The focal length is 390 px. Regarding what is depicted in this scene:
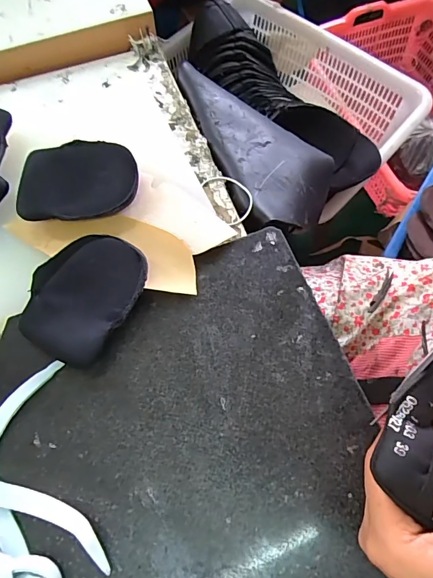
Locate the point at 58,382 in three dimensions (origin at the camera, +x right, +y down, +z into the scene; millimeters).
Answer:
(-117, 69, 291)

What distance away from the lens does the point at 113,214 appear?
1.097 feet

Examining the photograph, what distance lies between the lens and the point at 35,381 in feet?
0.947

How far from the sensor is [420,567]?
0.172 metres

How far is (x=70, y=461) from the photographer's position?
0.271 meters

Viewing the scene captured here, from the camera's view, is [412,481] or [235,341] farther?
[235,341]

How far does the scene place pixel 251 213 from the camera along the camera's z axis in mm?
366

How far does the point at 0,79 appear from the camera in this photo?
0.426m

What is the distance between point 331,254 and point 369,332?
2.493 ft

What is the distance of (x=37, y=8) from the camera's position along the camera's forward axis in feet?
1.416

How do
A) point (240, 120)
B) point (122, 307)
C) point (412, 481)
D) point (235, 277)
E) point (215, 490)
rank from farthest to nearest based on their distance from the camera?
1. point (240, 120)
2. point (235, 277)
3. point (122, 307)
4. point (215, 490)
5. point (412, 481)

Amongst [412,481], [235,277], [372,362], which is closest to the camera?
[412,481]

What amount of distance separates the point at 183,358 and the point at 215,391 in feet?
0.114

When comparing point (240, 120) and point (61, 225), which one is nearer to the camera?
point (61, 225)

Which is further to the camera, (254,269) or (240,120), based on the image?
(240,120)

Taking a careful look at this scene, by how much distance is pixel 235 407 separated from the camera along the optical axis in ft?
0.936

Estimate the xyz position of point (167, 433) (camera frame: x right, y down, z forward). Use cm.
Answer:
(-3.5, 10.2, 27.8)

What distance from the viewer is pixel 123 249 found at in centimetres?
31.0

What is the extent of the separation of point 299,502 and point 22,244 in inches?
11.23

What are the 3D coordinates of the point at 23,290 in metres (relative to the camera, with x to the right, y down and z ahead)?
(-0.155, 0.001, 0.316)

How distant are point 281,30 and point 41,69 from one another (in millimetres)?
515

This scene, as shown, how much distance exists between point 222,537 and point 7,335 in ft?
0.699

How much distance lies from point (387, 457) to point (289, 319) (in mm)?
139
